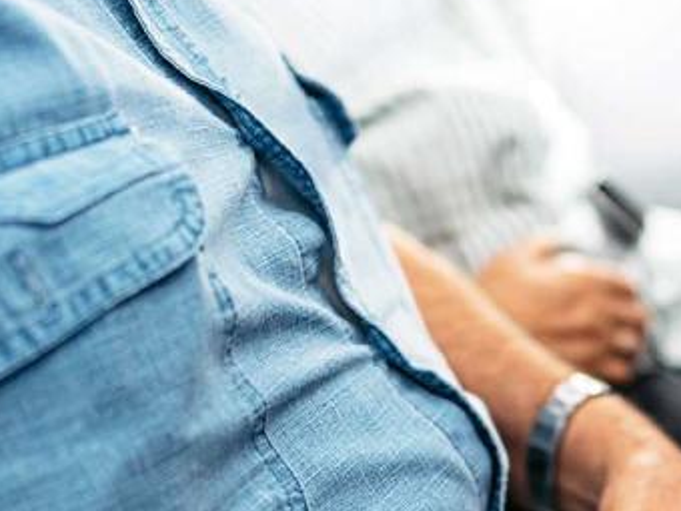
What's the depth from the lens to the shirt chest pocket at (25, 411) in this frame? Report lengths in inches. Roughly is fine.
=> 33
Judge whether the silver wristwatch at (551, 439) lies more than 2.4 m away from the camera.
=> Nope
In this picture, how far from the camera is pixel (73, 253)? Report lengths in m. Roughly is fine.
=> 0.85
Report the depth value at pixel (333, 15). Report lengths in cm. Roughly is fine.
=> 136
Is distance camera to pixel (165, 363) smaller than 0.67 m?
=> Nope
